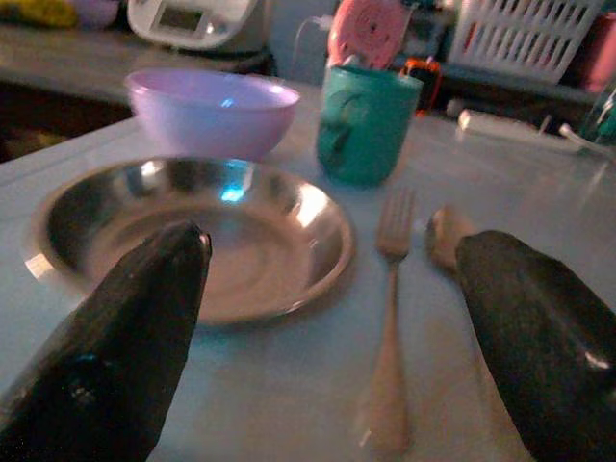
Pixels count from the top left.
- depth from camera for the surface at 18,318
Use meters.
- It's 0.158 meters away.
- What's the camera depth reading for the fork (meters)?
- Looks like 0.210 meters.
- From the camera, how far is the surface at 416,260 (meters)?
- I'd say 0.239 meters.
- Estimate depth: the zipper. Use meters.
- I can't spot any zipper.
